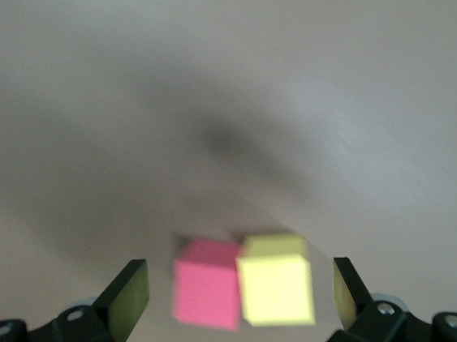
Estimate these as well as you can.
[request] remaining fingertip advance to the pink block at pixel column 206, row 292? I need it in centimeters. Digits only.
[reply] 12.7
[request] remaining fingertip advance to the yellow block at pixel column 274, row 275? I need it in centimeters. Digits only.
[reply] 11.9
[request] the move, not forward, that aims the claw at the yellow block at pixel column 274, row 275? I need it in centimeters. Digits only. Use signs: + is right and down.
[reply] +2.4, +7.2
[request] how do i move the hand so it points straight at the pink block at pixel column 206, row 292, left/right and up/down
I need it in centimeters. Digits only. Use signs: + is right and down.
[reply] -4.1, +9.4
